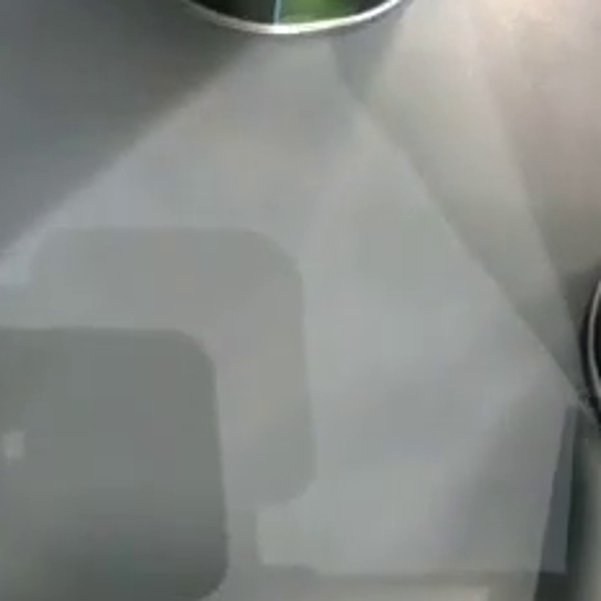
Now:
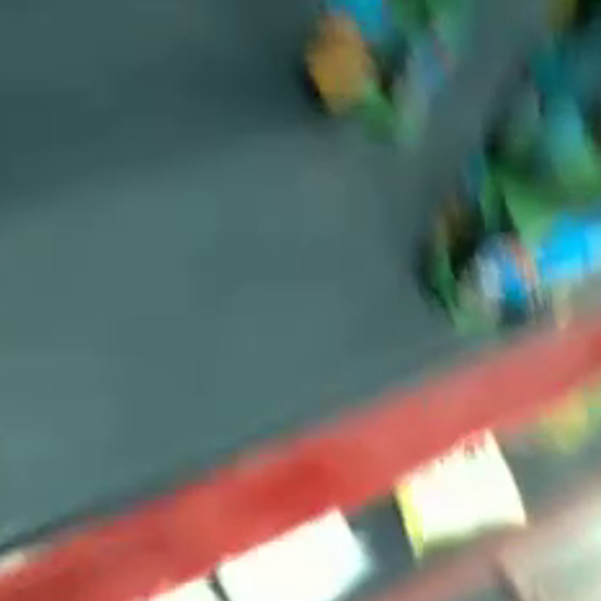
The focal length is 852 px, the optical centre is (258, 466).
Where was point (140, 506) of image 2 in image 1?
out of view
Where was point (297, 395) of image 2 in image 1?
out of view
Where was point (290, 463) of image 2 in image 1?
out of view
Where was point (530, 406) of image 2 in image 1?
out of view
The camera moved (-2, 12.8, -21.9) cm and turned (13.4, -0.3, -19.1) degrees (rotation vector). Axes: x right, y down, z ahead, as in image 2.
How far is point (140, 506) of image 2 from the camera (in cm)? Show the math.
Match in image 1: out of view, so can't triangulate
Depth ≈ 28.0 cm
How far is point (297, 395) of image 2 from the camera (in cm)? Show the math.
Match in image 1: out of view, so can't triangulate
Depth ≈ 31.4 cm
